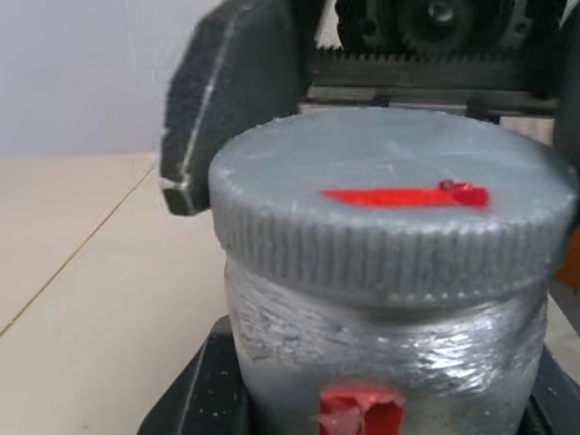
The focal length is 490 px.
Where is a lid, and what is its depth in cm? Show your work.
Position in the image: (395, 202)
Edge pixels: (212, 206), (576, 206)
Apparent size = 576 − 212 = 364 px
Real size ≈ 4.3 cm
Distance = focal length × real size ÷ apparent size = 490 × 4.3 ÷ 364 = 5.8 cm
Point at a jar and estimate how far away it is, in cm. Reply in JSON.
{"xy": [395, 365], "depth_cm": 5.6}
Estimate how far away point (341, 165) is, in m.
0.060
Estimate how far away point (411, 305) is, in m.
0.052
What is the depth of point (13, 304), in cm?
36.4
